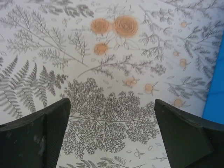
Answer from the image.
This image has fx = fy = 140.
What's the sideways correction so the jaws line up with the bin near (216, 80)? Use centimeters.
14.9 to the right
how far till the fingertips are even with the bin near (216, 80)
Use centimeters.
4.9
